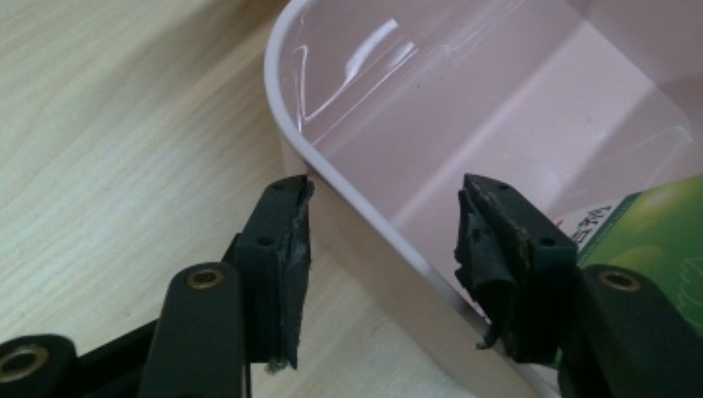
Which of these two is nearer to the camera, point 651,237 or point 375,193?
point 651,237

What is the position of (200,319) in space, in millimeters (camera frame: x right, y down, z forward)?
(-22, 18, 62)

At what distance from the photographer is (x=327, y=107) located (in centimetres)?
21.7

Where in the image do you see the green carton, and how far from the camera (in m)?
[696, 247], 0.093 m

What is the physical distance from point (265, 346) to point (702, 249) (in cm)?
9.5

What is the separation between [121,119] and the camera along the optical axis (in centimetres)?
20.5

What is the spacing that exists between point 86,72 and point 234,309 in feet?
0.657

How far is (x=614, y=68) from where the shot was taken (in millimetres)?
249

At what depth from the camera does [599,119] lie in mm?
241

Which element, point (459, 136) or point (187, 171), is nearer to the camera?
point (187, 171)

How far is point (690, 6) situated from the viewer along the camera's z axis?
0.703 ft

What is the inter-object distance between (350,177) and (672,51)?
197 millimetres

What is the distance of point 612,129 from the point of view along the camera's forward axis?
241mm

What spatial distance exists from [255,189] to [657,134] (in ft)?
0.760

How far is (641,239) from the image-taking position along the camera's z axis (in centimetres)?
11.9

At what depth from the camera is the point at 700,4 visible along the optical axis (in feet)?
0.692

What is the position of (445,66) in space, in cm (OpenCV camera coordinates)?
(5.3, -7.4, 23.4)

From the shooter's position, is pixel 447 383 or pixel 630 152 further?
pixel 630 152
